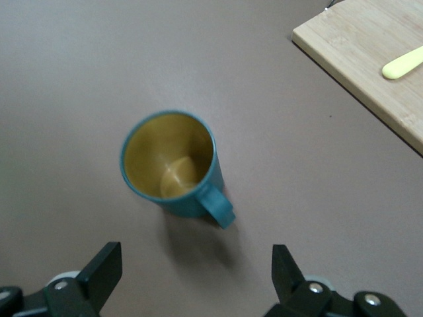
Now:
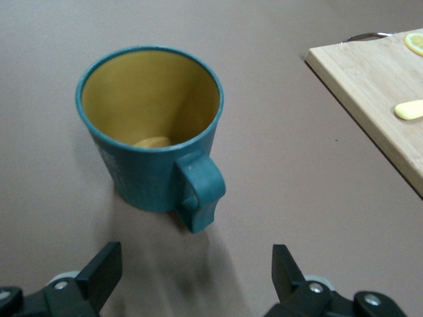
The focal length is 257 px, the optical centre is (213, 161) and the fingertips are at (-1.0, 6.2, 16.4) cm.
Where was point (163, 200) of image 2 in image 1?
[196, 212]
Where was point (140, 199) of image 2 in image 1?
[180, 214]
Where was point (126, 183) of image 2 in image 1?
[169, 210]
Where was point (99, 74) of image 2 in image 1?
[130, 146]
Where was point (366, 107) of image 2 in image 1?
[353, 76]
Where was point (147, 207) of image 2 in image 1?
[186, 216]
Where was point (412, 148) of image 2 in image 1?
[400, 107]
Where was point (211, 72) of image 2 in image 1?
[202, 121]
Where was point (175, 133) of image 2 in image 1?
[193, 152]
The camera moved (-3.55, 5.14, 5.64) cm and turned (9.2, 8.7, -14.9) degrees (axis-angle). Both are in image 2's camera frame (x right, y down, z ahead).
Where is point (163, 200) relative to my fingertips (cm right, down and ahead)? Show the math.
Match in image 1: (196, 212)
Lens distortion: small
With the camera's turn undone = (196, 212) rotated by (-9.2, -8.7, 14.9) degrees = (136, 246)
Shift in y = 246 − 200 = 46 px
Pixels from centre = 246 − 161 = 85 px
Depth = (focal length × move down − pixels from centre × move ahead) / shift = (257 × 5.14 − 85 × 5.64) / 46 = (1320.98 − 479.4) / 46 = 841.58 / 46 = 18.3 cm
Right of the camera = (x − centre x) × depth / focal length = (163 − 213) × 18.3 / 257 = -3.6 cm
Down from the camera = (y − centre y) × depth / focal length = (200 − 161) × 18.3 / 257 = 2.8 cm
From the fingertips = (right, down, depth) − fingertips = (-3.6, 2.8, 18.3) − (-1.0, 6.2, 16.4) = (-2.6, -3.4, 1.9) cm
Between the fingers? no
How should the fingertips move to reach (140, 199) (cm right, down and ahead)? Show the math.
Match in image 1: (180, 214)
Lens distortion: small
With the camera's turn undone = (180, 214) rotated by (-9.2, -8.7, 14.9) degrees = (118, 245)
Shift in y = 245 − 199 = 46 px
Pixels from centre = 245 − 161 = 84 px
Depth = (focal length × move down − pixels from centre × move ahead) / shift = (257 × 5.14 − 84 × 5.64) / 46 = (1320.98 − 473.76) / 46 = 847.22 / 46 = 18.4 cm
Right of the camera = (x − centre x) × depth / focal length = (140 − 213) × 18.4 / 257 = -5.2 cm
Down from the camera = (y − centre y) × depth / focal length = (199 − 161) × 18.4 / 257 = 2.7 cm
From the fingertips = (right, down, depth) − fingertips = (-5.2, 2.7, 18.4) − (-1.0, 6.2, 16.4) = (-4.2, -3.5, 2.0) cm
Between the fingers? no
